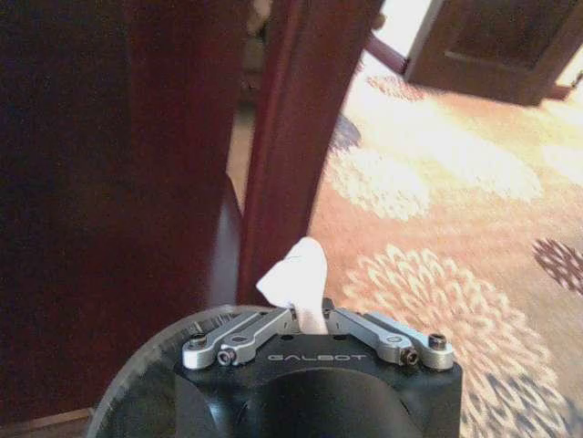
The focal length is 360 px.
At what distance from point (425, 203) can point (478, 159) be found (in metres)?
0.47

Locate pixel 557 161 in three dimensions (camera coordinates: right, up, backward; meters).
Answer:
(1.110, 0.248, -1.458)

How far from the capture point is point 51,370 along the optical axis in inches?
16.97

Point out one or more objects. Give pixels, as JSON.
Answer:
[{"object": "white crumpled paper scrap", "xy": [299, 290]}]

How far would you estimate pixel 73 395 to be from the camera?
41.7cm

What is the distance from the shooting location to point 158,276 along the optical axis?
0.56 m

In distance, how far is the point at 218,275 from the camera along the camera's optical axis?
0.59 metres

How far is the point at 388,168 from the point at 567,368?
25.91 inches

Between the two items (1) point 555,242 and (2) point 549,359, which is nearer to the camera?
(2) point 549,359

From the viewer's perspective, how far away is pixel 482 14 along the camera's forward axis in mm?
1595

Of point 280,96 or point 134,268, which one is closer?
point 280,96

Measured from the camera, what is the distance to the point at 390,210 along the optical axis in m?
0.94

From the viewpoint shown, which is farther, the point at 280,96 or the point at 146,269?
the point at 146,269

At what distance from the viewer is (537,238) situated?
3.261 ft

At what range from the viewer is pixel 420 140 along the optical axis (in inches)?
51.65

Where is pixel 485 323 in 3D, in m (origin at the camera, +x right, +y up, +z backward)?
(0.401, -0.208, -0.720)

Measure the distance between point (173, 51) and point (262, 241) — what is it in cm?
35.8

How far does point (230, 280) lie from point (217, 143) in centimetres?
26.3
